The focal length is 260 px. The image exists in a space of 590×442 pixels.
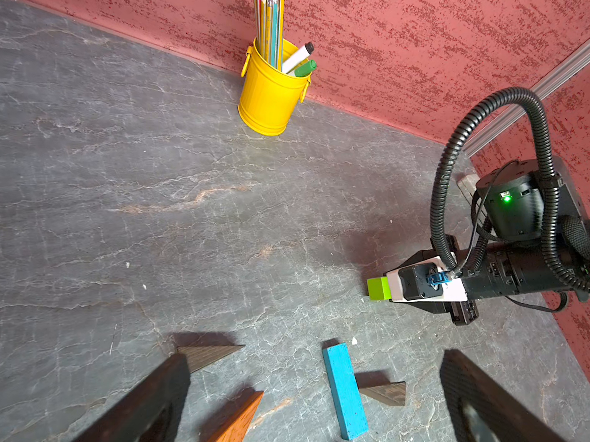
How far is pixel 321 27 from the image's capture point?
0.48 m

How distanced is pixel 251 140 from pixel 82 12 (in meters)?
0.32

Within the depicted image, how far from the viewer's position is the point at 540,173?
0.711ft

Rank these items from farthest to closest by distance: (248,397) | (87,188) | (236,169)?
(236,169) → (87,188) → (248,397)

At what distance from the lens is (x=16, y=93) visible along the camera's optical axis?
1.094 feet

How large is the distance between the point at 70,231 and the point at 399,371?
43.2cm

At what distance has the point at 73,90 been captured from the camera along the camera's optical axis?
36.4 cm

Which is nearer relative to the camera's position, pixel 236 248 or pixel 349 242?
pixel 236 248

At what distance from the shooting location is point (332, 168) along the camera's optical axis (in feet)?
1.65

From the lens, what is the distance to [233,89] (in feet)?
1.62

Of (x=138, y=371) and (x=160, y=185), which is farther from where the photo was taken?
(x=160, y=185)

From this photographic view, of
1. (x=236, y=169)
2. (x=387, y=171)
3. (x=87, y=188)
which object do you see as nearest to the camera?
(x=87, y=188)

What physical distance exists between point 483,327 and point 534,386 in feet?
0.43

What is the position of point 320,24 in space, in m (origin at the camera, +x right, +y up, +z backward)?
(0.048, 0.343, -0.475)

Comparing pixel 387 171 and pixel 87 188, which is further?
pixel 387 171

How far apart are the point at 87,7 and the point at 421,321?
715mm

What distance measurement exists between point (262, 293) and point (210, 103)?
31.3cm

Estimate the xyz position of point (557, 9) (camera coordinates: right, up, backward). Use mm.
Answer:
(553, 418, -496)

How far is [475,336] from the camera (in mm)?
451

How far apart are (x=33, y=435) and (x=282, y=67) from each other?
18.44 inches

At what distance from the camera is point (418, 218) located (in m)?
0.54

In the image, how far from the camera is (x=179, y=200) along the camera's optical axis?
0.35 metres

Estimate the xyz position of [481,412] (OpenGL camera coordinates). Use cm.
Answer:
(5.3, -5.1, -7.0)
